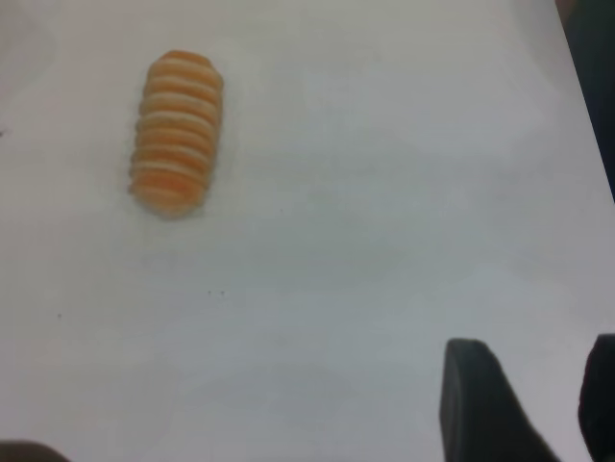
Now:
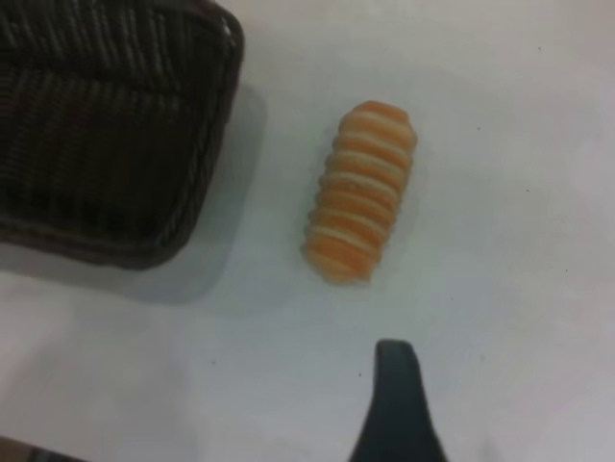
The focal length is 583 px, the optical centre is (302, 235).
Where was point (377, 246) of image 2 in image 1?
[202, 173]
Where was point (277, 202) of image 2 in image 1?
[100, 158]
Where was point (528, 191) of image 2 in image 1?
[328, 113]
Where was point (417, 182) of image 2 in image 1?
[232, 121]
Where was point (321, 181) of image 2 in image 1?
[137, 127]
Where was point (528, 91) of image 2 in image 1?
[314, 34]
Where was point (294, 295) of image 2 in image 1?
[132, 238]
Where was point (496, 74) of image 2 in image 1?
[284, 24]
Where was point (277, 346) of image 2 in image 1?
[122, 286]
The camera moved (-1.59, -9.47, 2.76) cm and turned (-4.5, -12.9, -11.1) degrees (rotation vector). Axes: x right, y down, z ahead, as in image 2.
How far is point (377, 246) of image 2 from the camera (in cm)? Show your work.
Same point in image 1: (202, 173)
Lens distortion: small
Without the rotation = (202, 173) rotated by (4.5, 12.9, 11.1) degrees = (351, 122)
Disparity in y = 122 - 246 = -124 px
Pixels from centre = 122 - 235 = -113 px
Depth = (focal length · move down - pixels from centre · move ahead) / disparity = (583 · (-9.47) - (-113) · 2.76) / (-124) = (-5521.01 - (-311.88)) / (-124) = -5209.13 / (-124) = 42.0 cm
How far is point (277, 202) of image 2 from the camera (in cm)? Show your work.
Same point in image 1: (100, 158)
Lens distortion: small
Without the rotation = (100, 158) rotated by (4.5, 12.9, 11.1) degrees = (258, 92)
Disparity in y = 92 - 202 = -110 px
Pixels from centre = 92 - 235 = -143 px
Depth = (focal length · move down - pixels from centre · move ahead) / disparity = (583 · (-9.47) - (-143) · 2.76) / (-110) = (-5521.01 - (-394.68)) / (-110) = -5126.33 / (-110) = 46.6 cm
